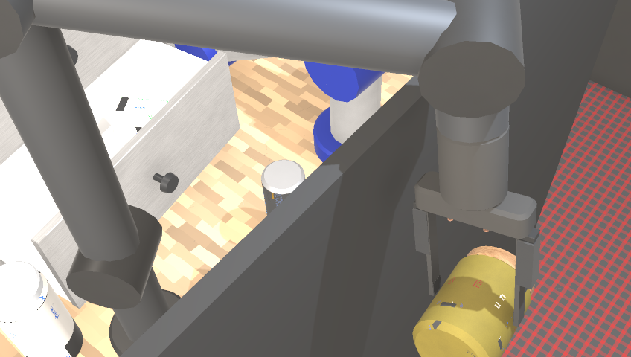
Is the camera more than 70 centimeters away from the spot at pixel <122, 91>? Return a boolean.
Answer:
True
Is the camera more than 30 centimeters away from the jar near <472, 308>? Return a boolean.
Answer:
True
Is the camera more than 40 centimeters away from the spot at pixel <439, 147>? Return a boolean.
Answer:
True
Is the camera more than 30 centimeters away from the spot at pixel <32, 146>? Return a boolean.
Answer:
True
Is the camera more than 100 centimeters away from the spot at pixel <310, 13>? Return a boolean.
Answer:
False
